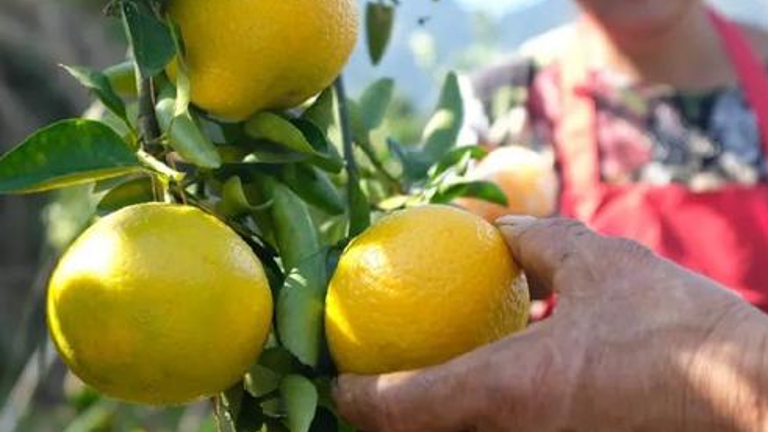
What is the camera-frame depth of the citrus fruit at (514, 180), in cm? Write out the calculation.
Opposite edges: (459, 200), (556, 199)
Real size across the line of sight ≈ 6.3 cm
Size in pixels = √((556 − 459)² + (200 − 199)²) = 97 px
Focal length ≈ 1240 px
Distance = focal length × real size ÷ size in pixels = 1240 × 6.3 ÷ 97 = 80.5 cm
